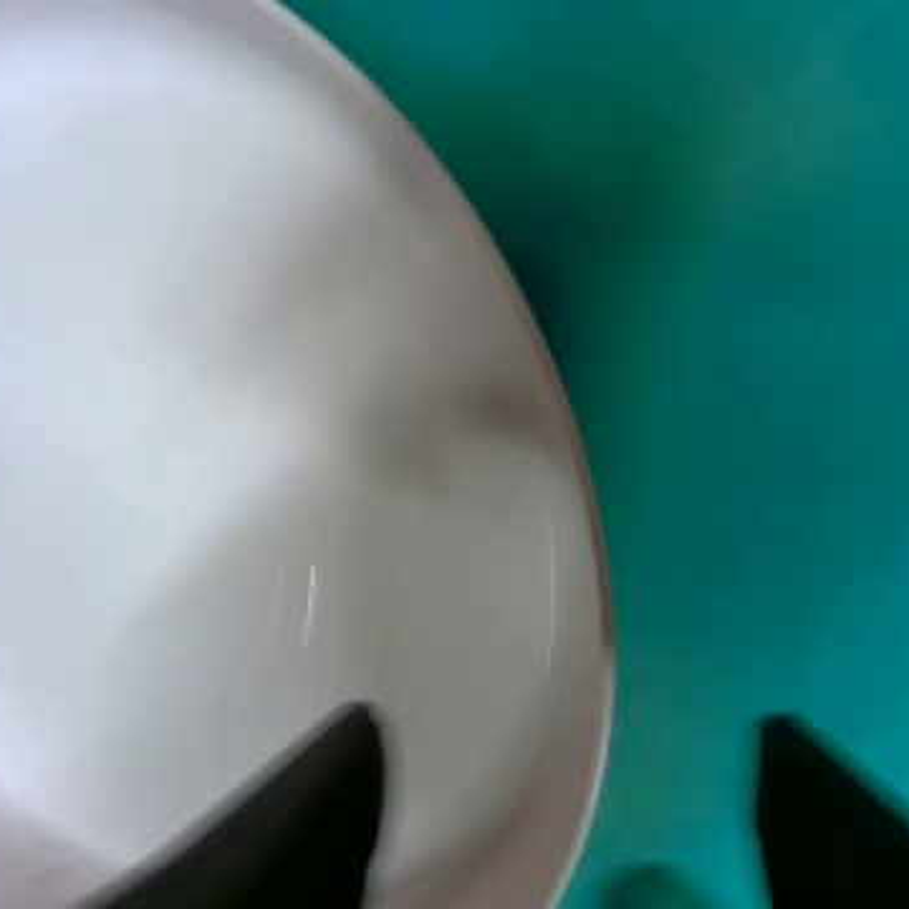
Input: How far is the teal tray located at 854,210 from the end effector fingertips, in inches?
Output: 4.2 inches
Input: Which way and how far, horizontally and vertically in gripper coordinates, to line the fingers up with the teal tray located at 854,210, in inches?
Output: right by 2.0 inches, then up by 1.9 inches
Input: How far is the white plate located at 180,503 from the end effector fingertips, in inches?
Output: 4.0 inches
